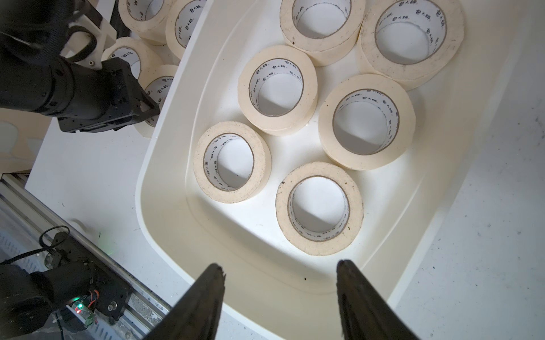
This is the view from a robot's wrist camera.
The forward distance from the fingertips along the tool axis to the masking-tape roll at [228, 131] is 8.4 inches.
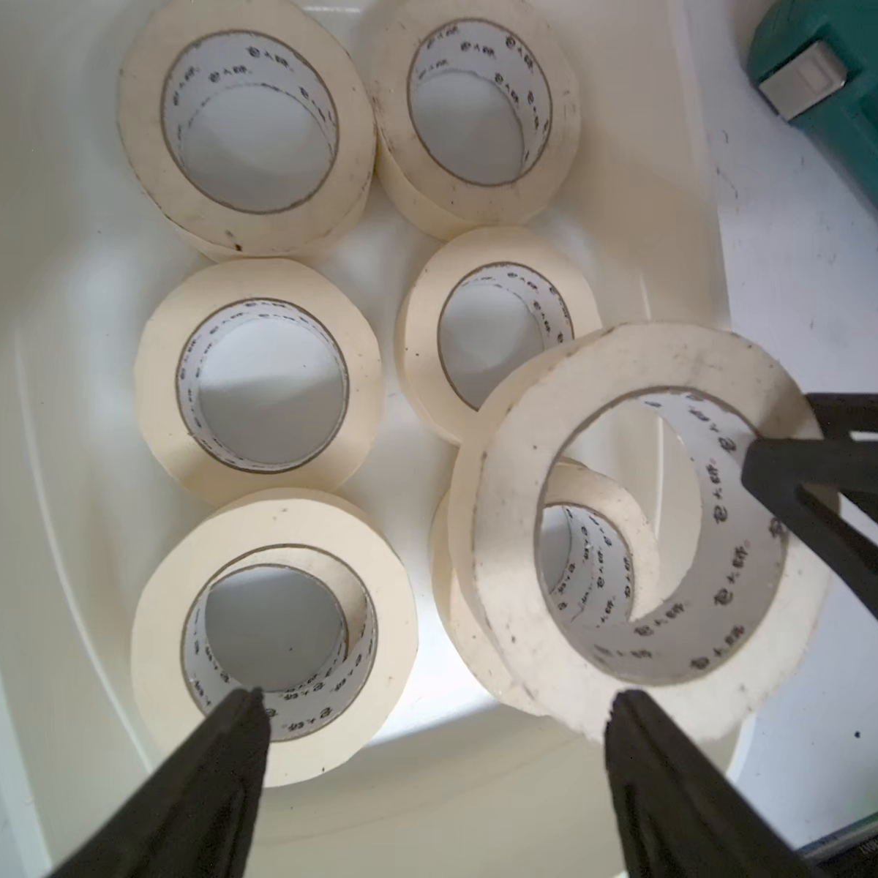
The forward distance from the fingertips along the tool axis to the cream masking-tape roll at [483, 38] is 10.4 inches.
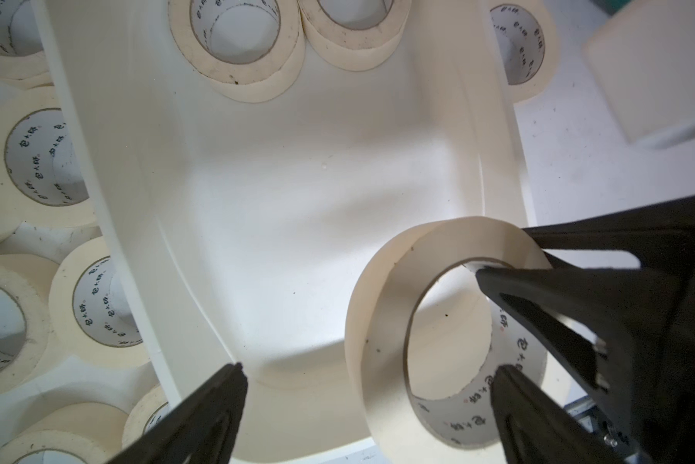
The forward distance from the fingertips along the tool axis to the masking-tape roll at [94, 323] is 4.7 inches.
